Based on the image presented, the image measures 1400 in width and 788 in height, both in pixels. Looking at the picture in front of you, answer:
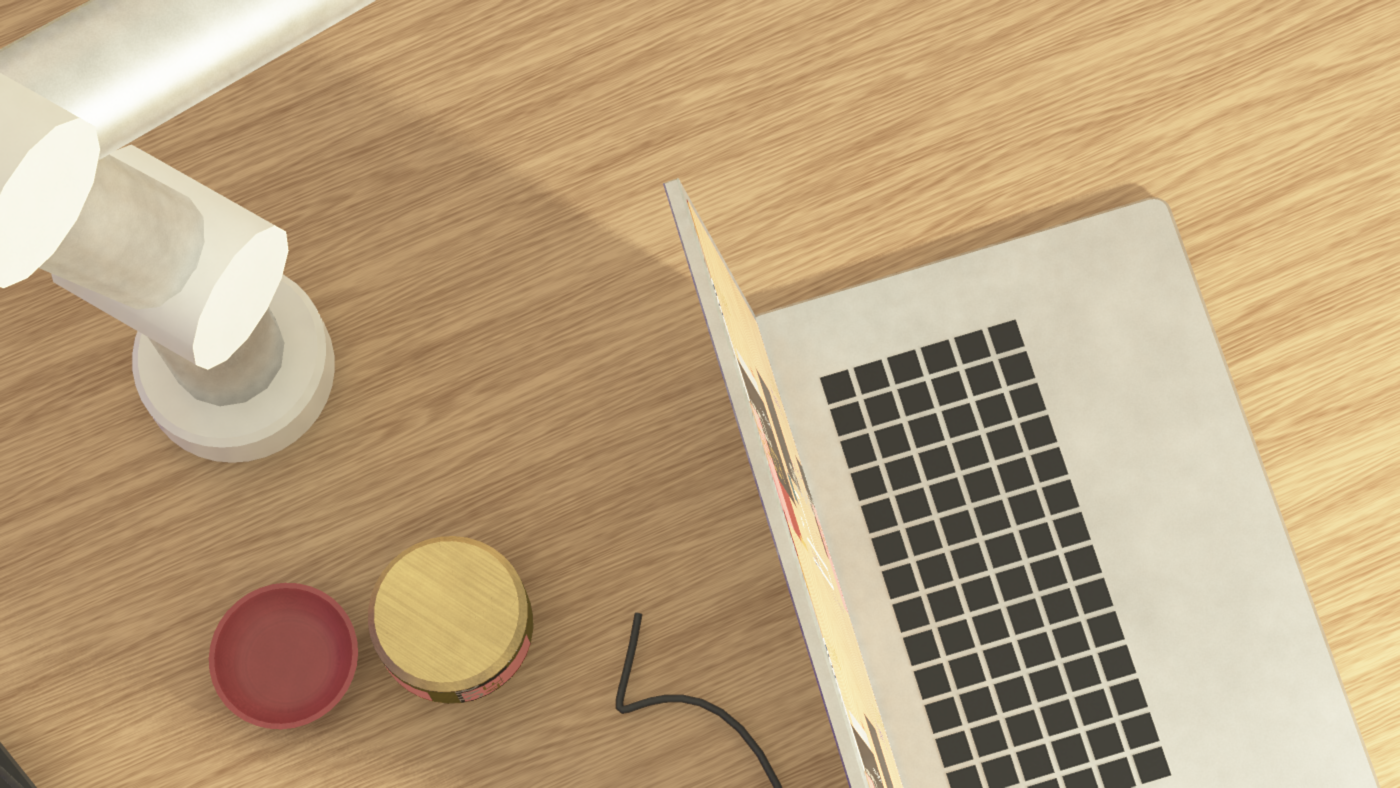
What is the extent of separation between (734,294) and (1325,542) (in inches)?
13.53

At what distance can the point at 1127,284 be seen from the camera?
6.147ft

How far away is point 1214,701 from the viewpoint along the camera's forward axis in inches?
70.73

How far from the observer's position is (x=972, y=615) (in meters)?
1.821

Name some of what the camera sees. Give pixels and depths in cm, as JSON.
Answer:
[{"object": "bowl", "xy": [283, 656], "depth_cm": 185.0}, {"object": "can", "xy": [450, 619], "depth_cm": 181.7}]

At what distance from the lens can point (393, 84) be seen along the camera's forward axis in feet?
6.421

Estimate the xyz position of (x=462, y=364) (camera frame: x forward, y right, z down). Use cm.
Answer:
(190.0, -13.1, -1.6)

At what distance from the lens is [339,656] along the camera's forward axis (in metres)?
1.844

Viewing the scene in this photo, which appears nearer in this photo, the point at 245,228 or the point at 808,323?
the point at 245,228

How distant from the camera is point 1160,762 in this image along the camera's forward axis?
5.864 feet

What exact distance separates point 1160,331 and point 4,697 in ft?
2.144

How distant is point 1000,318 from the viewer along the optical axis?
1.873 m

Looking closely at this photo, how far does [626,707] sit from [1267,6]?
0.534 m

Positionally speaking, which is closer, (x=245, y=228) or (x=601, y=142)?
(x=245, y=228)

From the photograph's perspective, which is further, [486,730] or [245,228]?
[486,730]

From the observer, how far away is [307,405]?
73.52 inches

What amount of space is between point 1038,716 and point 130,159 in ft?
1.797

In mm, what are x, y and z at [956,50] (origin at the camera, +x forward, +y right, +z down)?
(1938, 144, -193)
